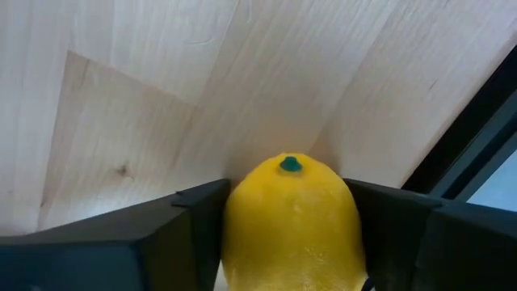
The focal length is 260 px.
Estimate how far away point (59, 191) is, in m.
0.101
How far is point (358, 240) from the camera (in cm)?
8.2
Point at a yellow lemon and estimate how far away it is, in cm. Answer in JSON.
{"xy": [293, 243], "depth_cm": 7.4}
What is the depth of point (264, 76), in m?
0.089
